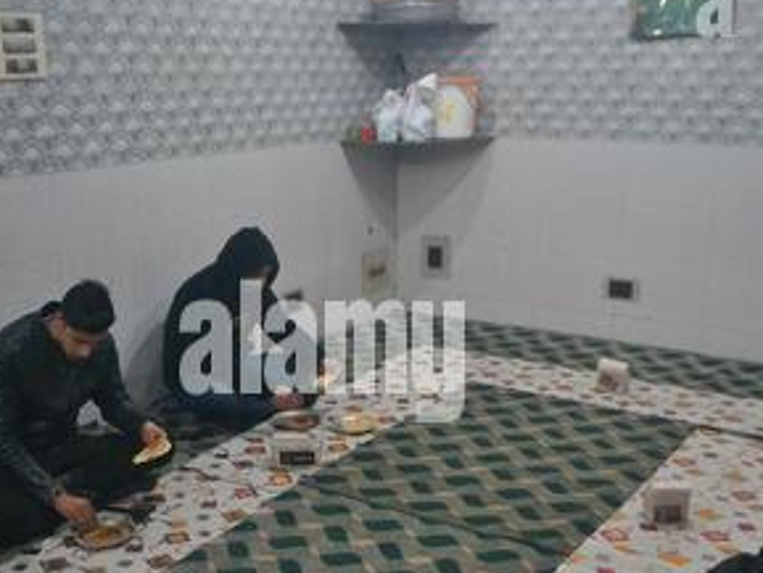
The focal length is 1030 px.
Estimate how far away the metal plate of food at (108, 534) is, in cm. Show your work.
Opposite edges: (76, 541), (134, 529)
Physical size ≈ 17.6 cm
Size in the image = √((134 − 76)² + (541 − 529)²) = 59 px
Distance from the camera = focal length × physical size ÷ size in the image = 1030 × 17.6 ÷ 59 = 307.3 cm
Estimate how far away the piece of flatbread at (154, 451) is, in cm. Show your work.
Opposite edges: (133, 463), (171, 442)
Physical size ≈ 14.0 cm
Size in the image = √((171 − 133)² + (463 − 442)²) = 43 px
Distance from the camera = focal length × physical size ÷ size in the image = 1030 × 14.0 ÷ 43 = 335.3 cm
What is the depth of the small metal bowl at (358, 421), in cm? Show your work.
Opposite edges: (334, 423), (377, 423)
Physical size ≈ 16.2 cm
Size in the image = 377 − 334 = 43 px
Distance from the camera = focal length × physical size ÷ size in the image = 1030 × 16.2 ÷ 43 = 388.0 cm
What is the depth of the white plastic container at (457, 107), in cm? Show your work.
Opposite edges: (457, 75), (457, 139)
Physical size ≈ 31.4 cm
Size in the image = 139 − 75 = 64 px
Distance from the camera = focal length × physical size ÷ size in the image = 1030 × 31.4 ÷ 64 = 505.3 cm
